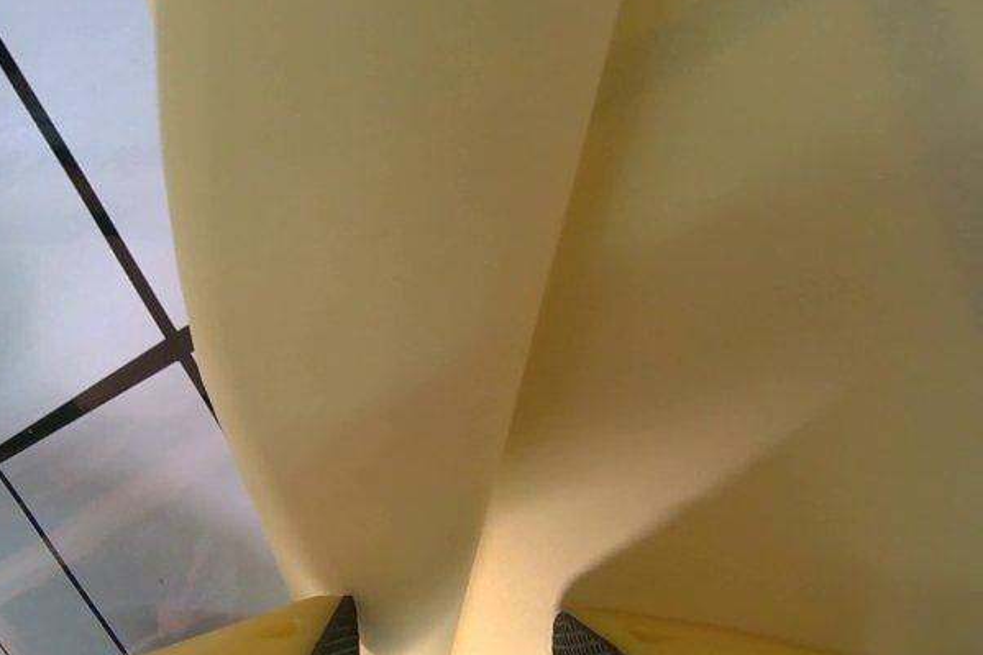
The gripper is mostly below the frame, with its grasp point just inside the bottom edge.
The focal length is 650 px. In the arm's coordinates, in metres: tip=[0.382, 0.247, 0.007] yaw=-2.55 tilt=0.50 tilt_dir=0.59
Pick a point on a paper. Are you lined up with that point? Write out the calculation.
Paper: at (411, 265)
Spot straight below the gripper: (479, 613)
Offset right in the picture ≈ -0.007 m
Offset up in the picture ≈ 0.053 m
Picture right, in the arm's axes = (cos(yaw), sin(yaw)) = (cos(-2.55), sin(-2.55)) = (-0.830, -0.558)
Picture up, in the arm's axes = (-sin(yaw), cos(yaw)) = (0.558, -0.830)
Move = offset right * picture right + offset up * picture up = -0.007 * (-0.830, -0.558) + 0.053 * (0.558, -0.830) = (0.035, -0.040) m
Goal = tip + move = (0.382, 0.247) + (0.035, -0.040) = (0.417, 0.207) m
Distance to move = sqrt(0.035^2 + (-0.040)^2) = 0.053 m
Lined up (within 0.02 m)? 0.053 >= 0.02, so no
